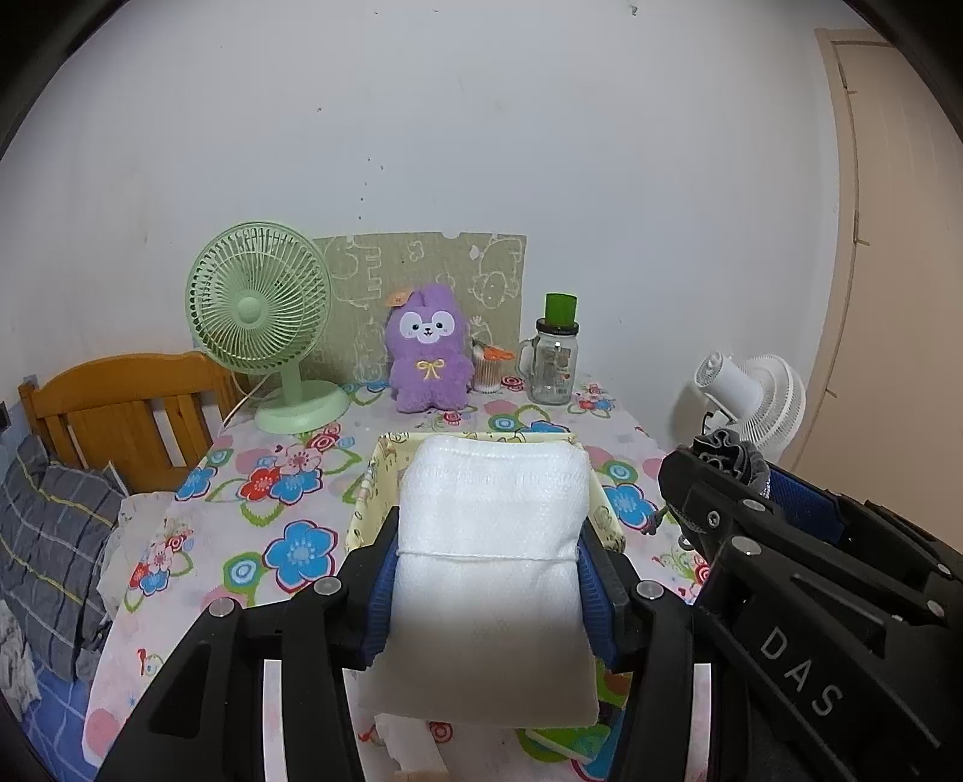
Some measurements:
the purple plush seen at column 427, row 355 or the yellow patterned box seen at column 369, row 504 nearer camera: yellow patterned box
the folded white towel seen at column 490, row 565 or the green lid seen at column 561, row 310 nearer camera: folded white towel
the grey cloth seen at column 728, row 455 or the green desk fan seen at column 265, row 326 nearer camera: grey cloth
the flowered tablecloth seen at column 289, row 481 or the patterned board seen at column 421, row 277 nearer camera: flowered tablecloth
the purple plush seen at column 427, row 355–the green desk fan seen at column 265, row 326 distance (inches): 9.9
